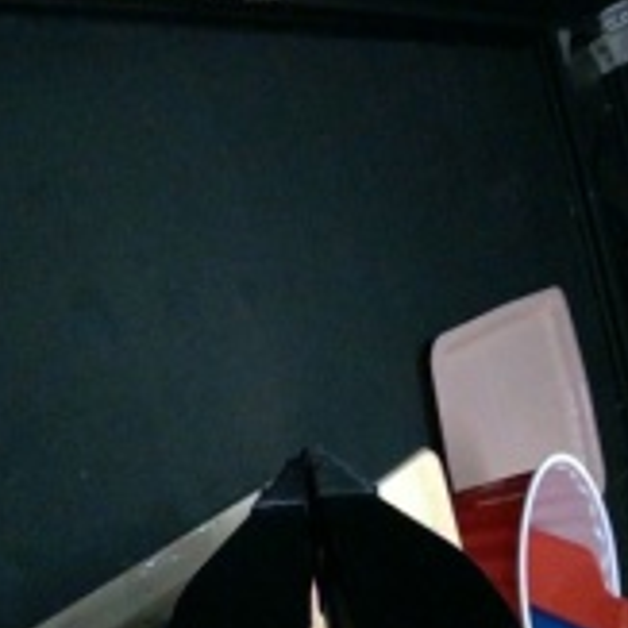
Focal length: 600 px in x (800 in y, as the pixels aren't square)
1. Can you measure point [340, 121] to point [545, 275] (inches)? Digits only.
10.2
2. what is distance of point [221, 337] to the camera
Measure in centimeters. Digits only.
32.5
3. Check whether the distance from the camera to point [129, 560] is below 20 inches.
yep
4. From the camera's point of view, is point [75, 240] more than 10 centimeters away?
yep
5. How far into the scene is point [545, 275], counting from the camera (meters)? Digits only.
0.576
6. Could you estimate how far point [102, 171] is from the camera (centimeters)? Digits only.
29.9
